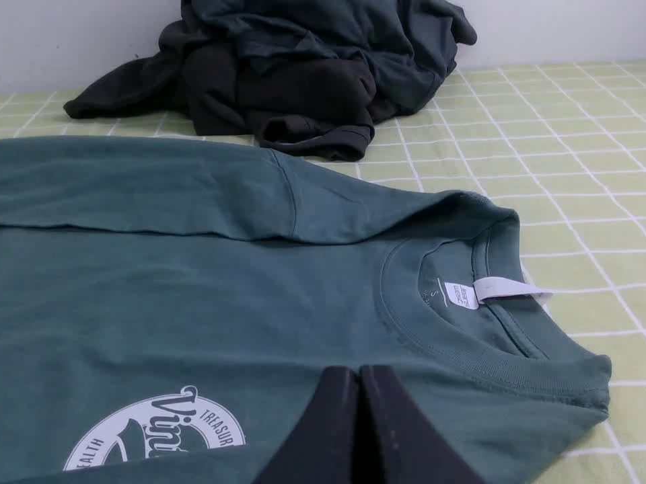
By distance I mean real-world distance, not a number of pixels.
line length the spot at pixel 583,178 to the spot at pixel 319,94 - 250 mm
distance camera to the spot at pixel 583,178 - 506 mm
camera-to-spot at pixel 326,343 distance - 348 mm
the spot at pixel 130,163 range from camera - 498 mm
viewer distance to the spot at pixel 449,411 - 300 mm
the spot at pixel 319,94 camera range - 583 mm
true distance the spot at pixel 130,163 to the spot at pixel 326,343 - 249 mm
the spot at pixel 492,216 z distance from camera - 419 mm
